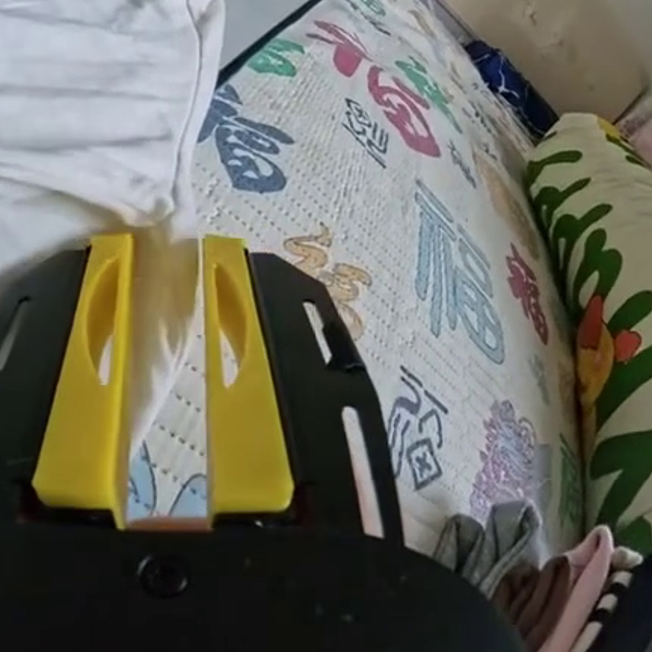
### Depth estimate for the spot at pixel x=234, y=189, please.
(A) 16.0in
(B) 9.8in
(A)

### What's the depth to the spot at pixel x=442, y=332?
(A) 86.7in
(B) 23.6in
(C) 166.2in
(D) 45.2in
(B)

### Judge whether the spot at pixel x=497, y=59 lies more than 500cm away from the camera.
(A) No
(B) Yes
(A)

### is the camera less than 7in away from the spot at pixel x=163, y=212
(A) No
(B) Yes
(A)

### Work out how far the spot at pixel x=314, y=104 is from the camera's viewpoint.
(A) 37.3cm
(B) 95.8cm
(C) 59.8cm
(C)

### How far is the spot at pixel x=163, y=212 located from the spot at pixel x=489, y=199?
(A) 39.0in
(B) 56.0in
(A)

